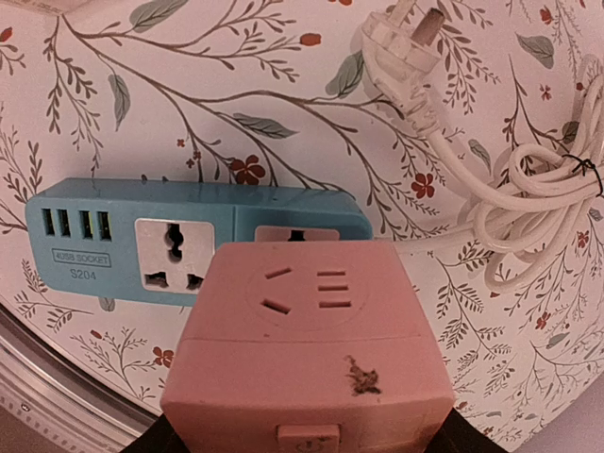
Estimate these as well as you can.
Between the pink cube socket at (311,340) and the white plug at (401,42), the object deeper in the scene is the white plug.
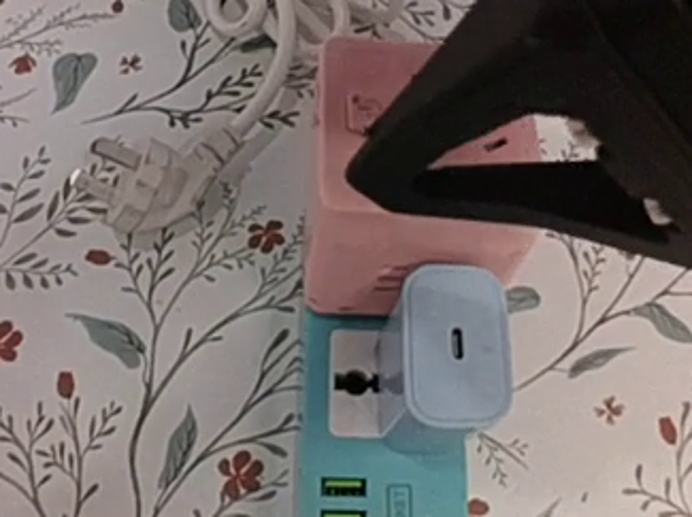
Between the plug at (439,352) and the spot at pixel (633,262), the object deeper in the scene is the spot at pixel (633,262).
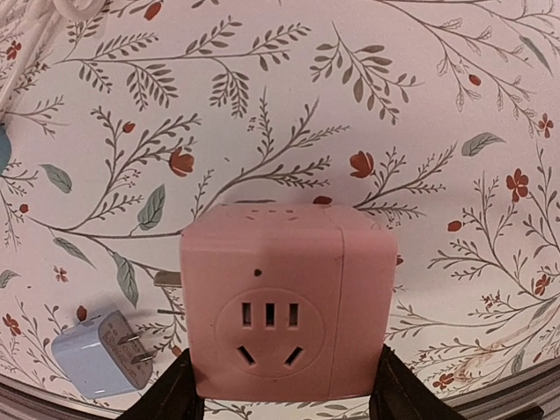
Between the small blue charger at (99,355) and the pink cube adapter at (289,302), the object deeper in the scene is the small blue charger.
